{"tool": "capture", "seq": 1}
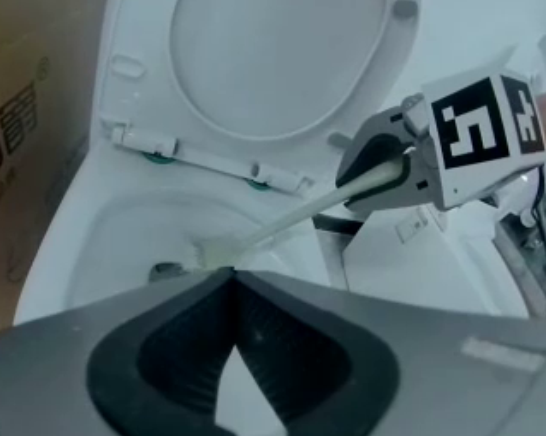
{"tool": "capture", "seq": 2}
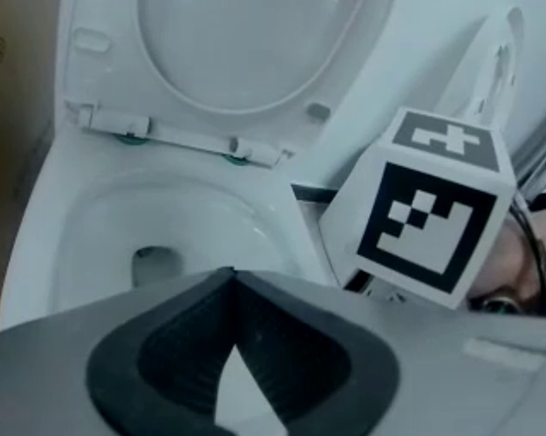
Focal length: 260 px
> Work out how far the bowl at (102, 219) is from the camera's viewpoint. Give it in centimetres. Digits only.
31.9
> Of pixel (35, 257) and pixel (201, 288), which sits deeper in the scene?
pixel (35, 257)
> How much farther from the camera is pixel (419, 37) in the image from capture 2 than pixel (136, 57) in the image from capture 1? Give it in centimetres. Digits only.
35.1
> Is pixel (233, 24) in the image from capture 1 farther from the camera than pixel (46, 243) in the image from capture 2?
yes
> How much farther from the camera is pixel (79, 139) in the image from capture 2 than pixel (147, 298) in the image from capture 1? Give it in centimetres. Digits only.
17.3
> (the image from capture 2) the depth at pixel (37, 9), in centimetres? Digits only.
19.5
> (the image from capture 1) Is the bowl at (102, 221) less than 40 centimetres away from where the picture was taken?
yes
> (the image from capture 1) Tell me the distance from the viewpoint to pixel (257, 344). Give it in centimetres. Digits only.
10.4
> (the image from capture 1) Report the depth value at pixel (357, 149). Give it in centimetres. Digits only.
27.5
